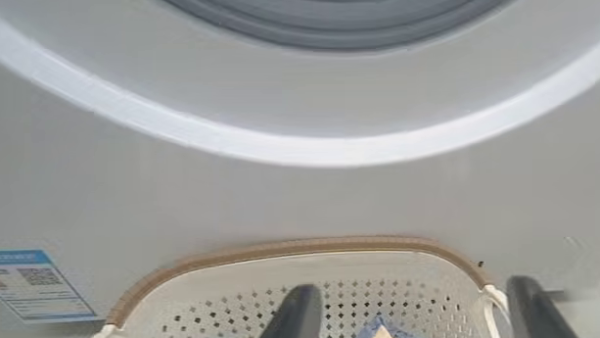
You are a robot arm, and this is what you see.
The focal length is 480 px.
Input: Depth of pixel (369, 149) from the viewer? Reply in plain English.
Output: Looking through the camera, pixel (369, 149) is about 0.348 m away.
Input: So how far away from us is pixel (0, 7) in this picture? Reply in plain English.
Output: Pixel (0, 7) is at a depth of 0.303 m.
Input: What is the depth value of pixel (322, 4)? Reply in plain English.
Output: Relative to the camera, pixel (322, 4) sits at a depth of 0.293 m.
Input: From this vantage point, how far off is pixel (170, 25)? Reply in plain English.
Output: From the lens, pixel (170, 25) is about 0.306 m away.
Input: From this vantage point, how far off is pixel (210, 60)? Reply in plain English.
Output: From where the picture was taken, pixel (210, 60) is about 0.319 m away.
Input: If you measured straight from pixel (0, 7) to pixel (79, 20) with a ruler, what would you get? Reply in plain English.
Output: The vector from pixel (0, 7) to pixel (79, 20) has a length of 0.039 m.
Input: Between pixel (210, 60) and pixel (429, 123), what's the distance? Reply in plain English.
Output: Between pixel (210, 60) and pixel (429, 123), the distance is 0.149 m.
Input: What depth would a depth sensor at the camera report for pixel (79, 20)? Reply in plain English.
Output: Pixel (79, 20) has a depth from the camera of 0.306 m.
